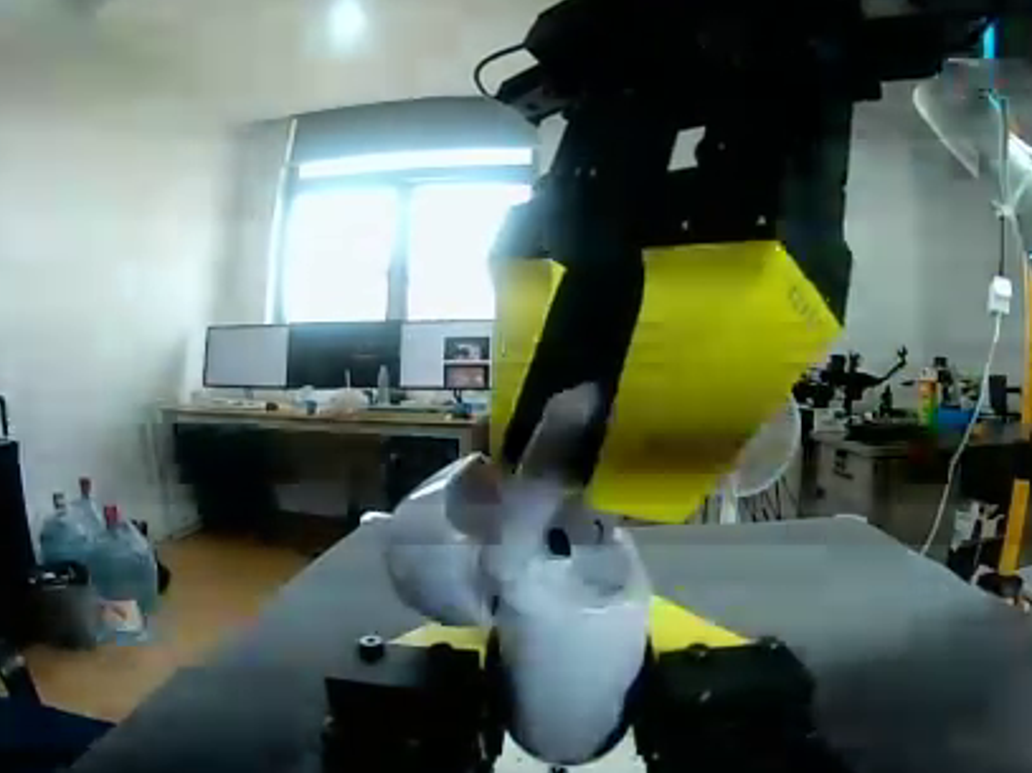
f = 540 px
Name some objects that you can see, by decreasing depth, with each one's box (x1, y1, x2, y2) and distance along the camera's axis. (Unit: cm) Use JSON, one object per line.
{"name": "computer monitor", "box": [401, 319, 492, 390], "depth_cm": 252.5}
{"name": "computer monitor", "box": [287, 322, 401, 388], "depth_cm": 249.9}
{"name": "computer monitor", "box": [203, 324, 289, 388], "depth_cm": 246.3}
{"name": "computer monitor", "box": [986, 373, 1012, 418], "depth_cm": 232.6}
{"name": "wooden desk", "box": [160, 403, 487, 454], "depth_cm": 211.5}

